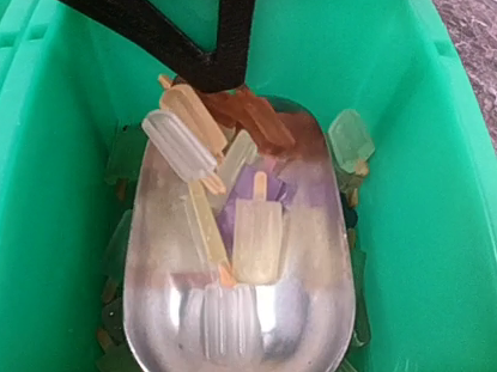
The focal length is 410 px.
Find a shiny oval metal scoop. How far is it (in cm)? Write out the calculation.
Pixel: (236, 349)
Edges: (125, 326), (352, 287)
Size in the image = sqrt((352 - 125)**2 + (326 - 287)**2) = 230 px
True size ~ 5.6 cm
Depth = focal length * true size / size in the image = 410 * 5.6 / 230 = 10.0 cm
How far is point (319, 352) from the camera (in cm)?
9.2
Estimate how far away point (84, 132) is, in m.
0.121
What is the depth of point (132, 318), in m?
0.093
